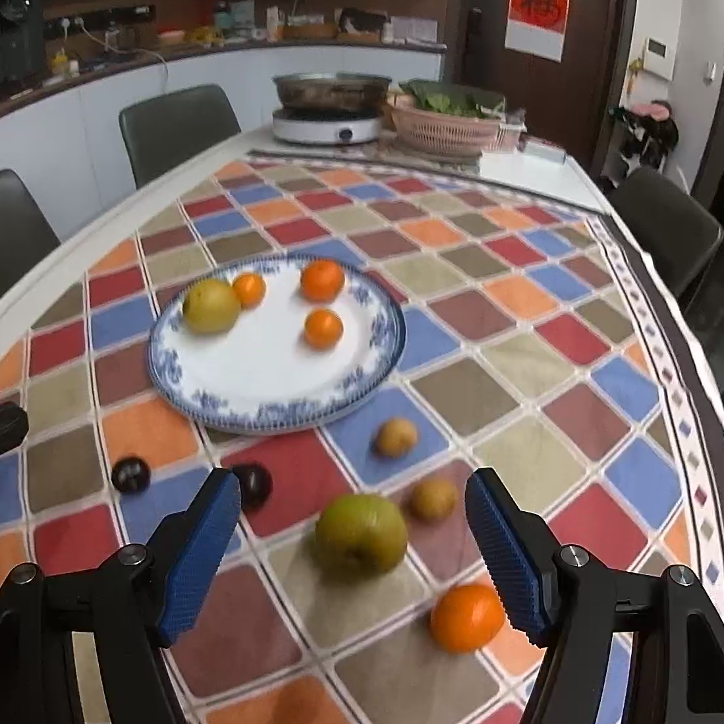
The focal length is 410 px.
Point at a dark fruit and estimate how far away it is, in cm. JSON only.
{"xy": [256, 482], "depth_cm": 22.5}
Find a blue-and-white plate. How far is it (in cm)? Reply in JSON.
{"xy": [256, 378], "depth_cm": 30.6}
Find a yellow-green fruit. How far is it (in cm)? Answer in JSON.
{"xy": [209, 307], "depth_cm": 31.1}
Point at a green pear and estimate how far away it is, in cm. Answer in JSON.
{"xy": [363, 536], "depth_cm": 18.5}
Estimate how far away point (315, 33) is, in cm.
152.5
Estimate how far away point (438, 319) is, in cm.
37.1
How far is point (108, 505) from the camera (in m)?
0.225
